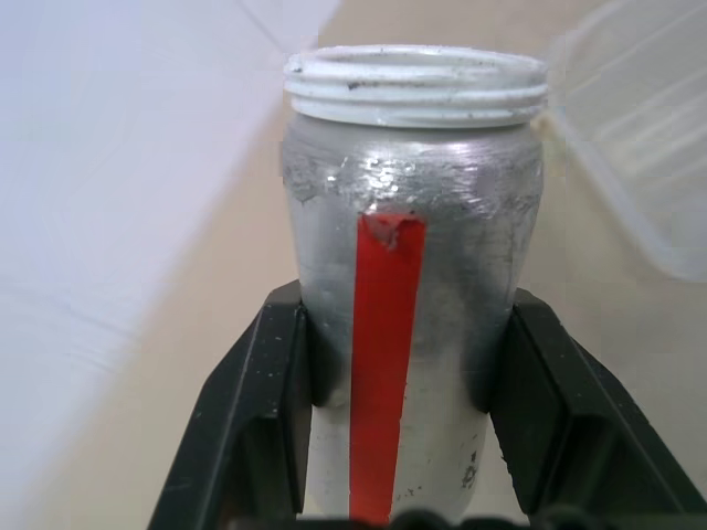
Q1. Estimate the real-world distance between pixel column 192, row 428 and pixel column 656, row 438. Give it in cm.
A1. ~6.5 cm.

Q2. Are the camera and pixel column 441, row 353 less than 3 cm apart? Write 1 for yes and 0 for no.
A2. 0

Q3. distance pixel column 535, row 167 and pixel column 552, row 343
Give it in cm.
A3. ~2.8 cm.

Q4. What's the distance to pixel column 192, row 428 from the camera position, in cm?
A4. ~6.0 cm.

